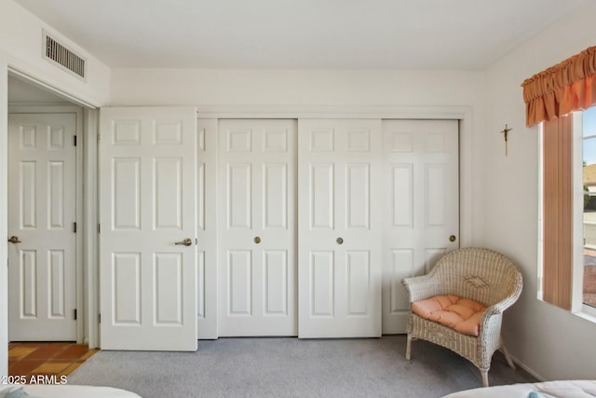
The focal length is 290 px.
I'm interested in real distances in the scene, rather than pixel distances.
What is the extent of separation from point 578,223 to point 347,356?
1842 mm

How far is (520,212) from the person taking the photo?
7.38 ft

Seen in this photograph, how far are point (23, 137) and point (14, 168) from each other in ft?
0.96

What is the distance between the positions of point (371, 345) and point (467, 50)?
100 inches

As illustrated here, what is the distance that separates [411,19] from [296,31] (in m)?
0.75

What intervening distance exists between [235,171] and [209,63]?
935 mm

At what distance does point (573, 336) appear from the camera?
1.81 metres

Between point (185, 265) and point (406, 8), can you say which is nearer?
point (406, 8)

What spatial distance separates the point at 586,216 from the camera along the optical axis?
1816 mm

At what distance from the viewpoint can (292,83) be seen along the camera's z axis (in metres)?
2.61

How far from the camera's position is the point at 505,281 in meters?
2.19

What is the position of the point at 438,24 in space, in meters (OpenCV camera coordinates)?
(0.93, -1.16, 1.93)

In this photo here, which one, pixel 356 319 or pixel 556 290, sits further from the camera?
pixel 356 319

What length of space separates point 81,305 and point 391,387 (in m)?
2.69

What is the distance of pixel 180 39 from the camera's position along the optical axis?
211cm

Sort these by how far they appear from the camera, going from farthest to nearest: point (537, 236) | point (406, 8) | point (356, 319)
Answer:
point (356, 319) → point (537, 236) → point (406, 8)

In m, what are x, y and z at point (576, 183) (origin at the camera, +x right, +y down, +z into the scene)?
(1.75, -0.10, 1.82)

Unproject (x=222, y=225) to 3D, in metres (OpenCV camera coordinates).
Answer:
(-0.70, 0.24, 2.68)

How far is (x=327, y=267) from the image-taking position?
266cm

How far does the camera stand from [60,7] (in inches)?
69.2

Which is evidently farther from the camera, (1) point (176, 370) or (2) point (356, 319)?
(2) point (356, 319)

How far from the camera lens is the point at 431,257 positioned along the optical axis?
2.73 m

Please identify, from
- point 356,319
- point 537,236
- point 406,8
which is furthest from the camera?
point 356,319
